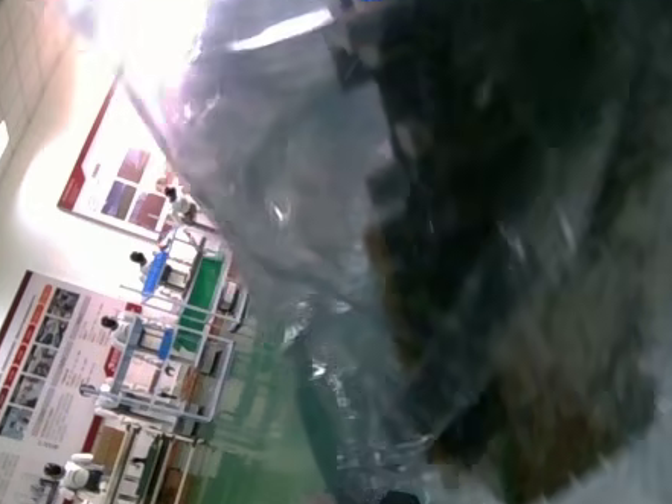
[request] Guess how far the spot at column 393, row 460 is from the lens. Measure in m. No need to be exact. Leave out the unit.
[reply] 0.15
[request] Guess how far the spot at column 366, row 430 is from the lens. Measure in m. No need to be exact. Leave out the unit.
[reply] 0.15
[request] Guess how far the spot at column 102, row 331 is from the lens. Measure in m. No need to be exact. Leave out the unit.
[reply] 6.43
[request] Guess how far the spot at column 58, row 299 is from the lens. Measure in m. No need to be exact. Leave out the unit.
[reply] 6.43
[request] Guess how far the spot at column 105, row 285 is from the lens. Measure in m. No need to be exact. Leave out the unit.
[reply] 6.70
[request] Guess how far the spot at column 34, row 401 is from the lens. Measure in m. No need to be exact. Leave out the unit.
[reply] 6.10
